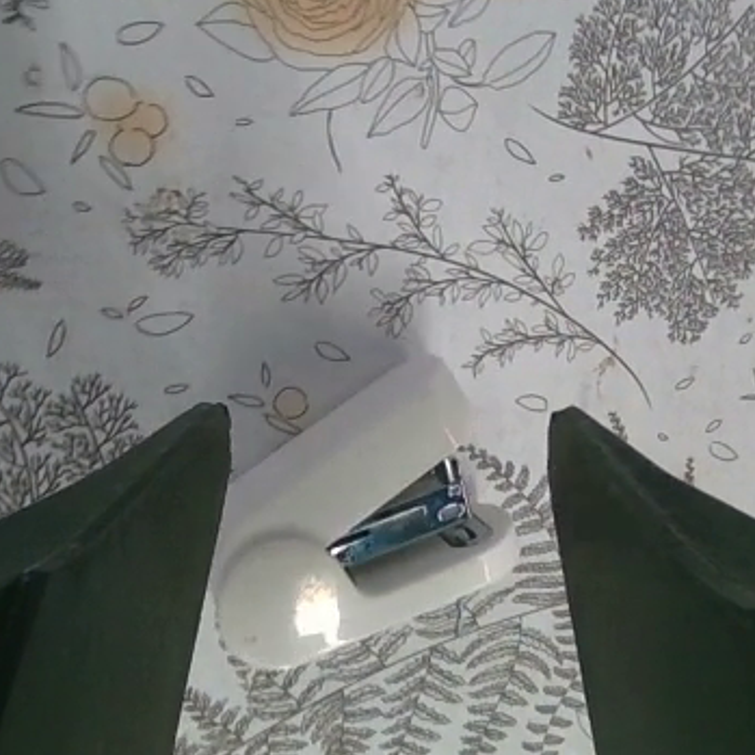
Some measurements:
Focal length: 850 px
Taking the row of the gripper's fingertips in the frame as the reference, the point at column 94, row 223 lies above it.
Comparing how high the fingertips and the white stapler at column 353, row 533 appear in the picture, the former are higher.
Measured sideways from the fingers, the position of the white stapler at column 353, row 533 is 0.3 inches to the left.
